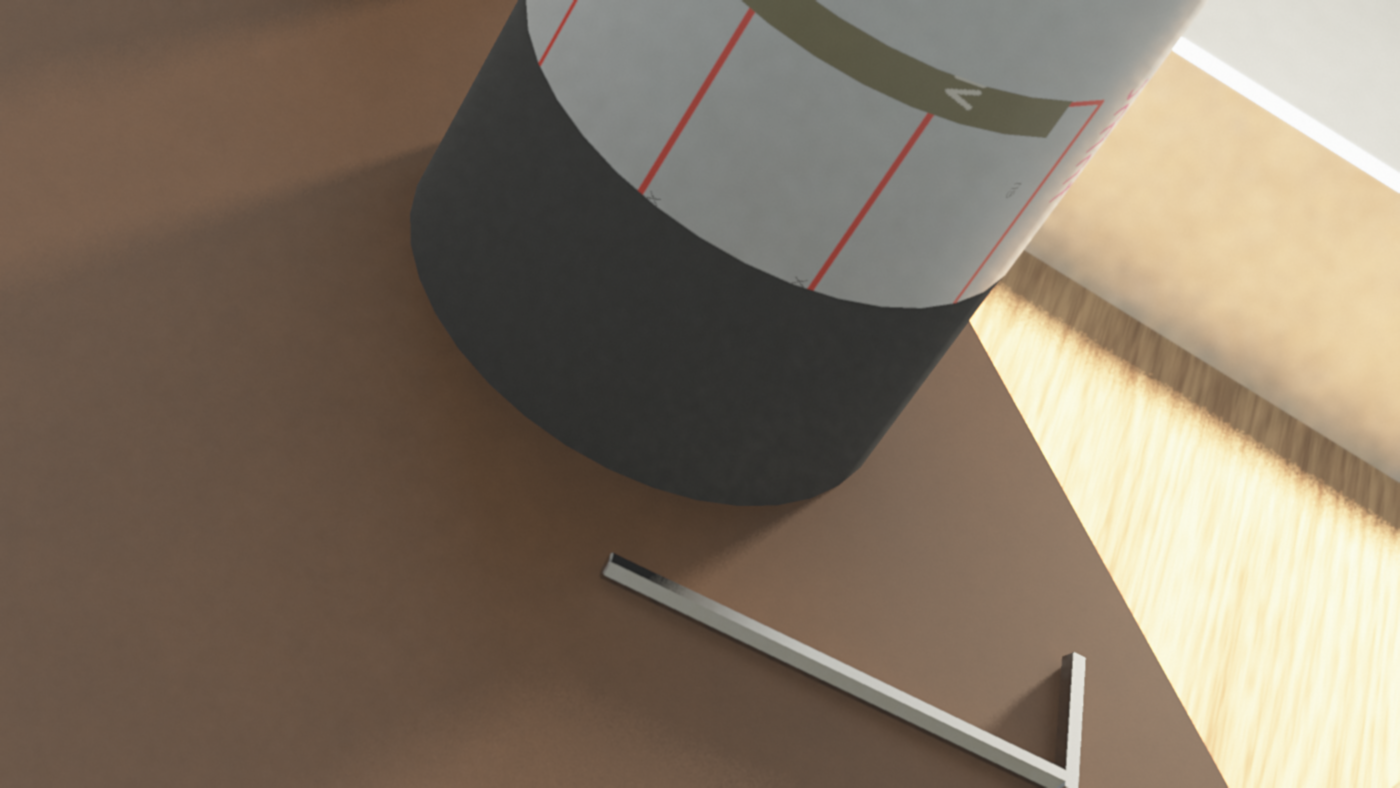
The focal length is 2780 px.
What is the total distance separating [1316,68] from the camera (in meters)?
3.862

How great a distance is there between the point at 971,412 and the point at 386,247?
0.311ft

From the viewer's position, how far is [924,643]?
377 millimetres

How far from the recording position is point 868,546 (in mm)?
385

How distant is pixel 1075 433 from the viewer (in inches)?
60.99

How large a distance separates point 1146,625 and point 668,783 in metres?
1.149

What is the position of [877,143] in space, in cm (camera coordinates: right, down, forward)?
(2.1, -3.0, 33.4)

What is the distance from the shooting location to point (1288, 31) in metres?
3.902

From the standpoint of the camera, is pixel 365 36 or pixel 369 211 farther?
pixel 365 36

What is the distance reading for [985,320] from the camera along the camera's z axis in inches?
62.41

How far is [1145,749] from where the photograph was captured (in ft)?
1.257

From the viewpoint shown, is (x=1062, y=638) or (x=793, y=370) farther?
(x=1062, y=638)

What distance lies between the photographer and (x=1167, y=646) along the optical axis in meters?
1.454

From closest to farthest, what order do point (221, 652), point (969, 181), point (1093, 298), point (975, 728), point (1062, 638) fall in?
1. point (221, 652)
2. point (969, 181)
3. point (975, 728)
4. point (1062, 638)
5. point (1093, 298)

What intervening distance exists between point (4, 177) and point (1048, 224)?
4.338 ft

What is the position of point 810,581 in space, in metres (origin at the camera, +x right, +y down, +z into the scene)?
(0.015, 0.025, 0.375)

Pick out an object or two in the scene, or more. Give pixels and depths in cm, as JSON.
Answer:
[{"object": "hex key", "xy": [869, 685], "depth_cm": 36.1}]

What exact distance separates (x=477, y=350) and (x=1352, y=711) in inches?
47.01
